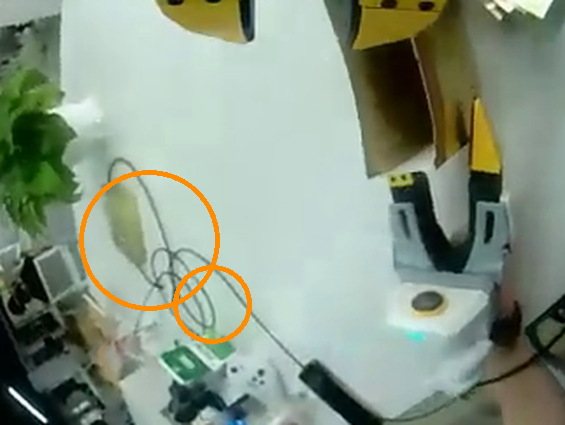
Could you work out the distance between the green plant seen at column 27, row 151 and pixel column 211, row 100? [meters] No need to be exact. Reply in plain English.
Measured point to point, the green plant seen at column 27, row 151 and pixel column 211, row 100 are 0.41 m apart.
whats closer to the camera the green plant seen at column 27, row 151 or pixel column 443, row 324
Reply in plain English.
In the comparison between the green plant seen at column 27, row 151 and pixel column 443, row 324, the closer to the camera is pixel column 443, row 324.
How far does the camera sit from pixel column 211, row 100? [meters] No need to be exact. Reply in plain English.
The estimated depth of pixel column 211, row 100 from the camera is 0.50 m.
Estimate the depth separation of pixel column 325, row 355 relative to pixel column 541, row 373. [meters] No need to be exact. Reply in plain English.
The distance from the camera to pixel column 325, row 355 minus the distance to pixel column 541, row 373 comes out to 0.27 m.
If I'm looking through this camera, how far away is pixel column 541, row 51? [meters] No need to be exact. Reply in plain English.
Looking through the camera, pixel column 541, row 51 is about 0.22 m away.
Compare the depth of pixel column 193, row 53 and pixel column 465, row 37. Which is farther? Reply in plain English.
Between pixel column 193, row 53 and pixel column 465, row 37, the more distant from the lens is pixel column 193, row 53.
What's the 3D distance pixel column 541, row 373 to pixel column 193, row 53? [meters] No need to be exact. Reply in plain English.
The real-world distance between pixel column 541, row 373 and pixel column 193, row 53 is approximately 0.59 m.
